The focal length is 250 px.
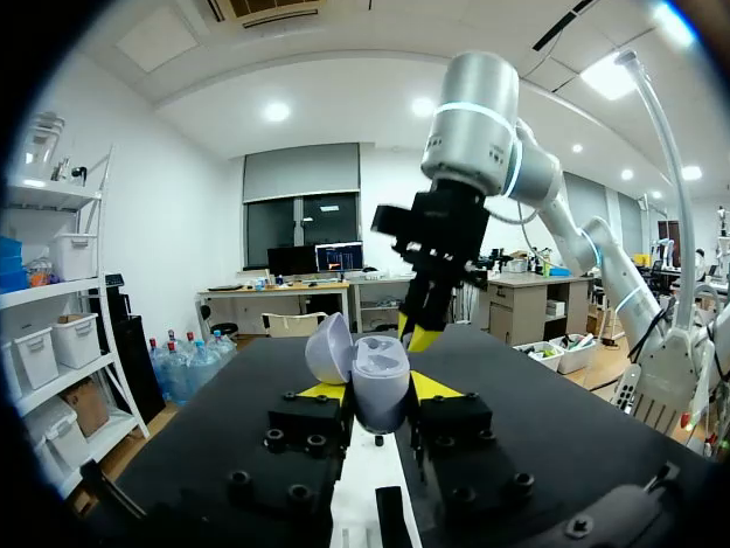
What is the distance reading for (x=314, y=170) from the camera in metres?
2.85

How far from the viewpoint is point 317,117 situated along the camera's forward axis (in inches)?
84.47

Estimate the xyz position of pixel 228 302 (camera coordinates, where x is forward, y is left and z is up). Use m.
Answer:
(2.768, 1.738, -0.342)

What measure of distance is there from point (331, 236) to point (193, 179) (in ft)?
5.99

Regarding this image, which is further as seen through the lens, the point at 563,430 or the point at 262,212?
the point at 262,212

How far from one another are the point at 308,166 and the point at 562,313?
10.456 ft

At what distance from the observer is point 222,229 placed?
2.79m

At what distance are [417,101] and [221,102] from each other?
1828 millimetres

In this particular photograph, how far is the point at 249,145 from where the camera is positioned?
2.50 m

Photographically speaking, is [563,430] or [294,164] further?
[294,164]

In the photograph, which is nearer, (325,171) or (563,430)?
(563,430)

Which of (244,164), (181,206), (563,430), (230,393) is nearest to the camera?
(563,430)

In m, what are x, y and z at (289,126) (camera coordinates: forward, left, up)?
(2.252, 0.847, 1.604)

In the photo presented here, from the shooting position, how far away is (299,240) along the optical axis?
2951mm

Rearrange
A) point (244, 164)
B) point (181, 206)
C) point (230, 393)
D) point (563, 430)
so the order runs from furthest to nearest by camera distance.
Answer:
point (244, 164), point (181, 206), point (230, 393), point (563, 430)

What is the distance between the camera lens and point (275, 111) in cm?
190.9

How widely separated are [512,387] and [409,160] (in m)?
3.00

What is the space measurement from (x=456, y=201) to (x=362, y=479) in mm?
292

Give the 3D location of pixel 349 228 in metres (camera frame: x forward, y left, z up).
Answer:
(2.944, 0.186, 0.551)

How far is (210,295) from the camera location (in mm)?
2203

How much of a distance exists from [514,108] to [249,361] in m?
0.67

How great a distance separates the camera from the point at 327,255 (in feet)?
8.79

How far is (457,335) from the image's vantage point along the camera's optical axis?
0.62 metres
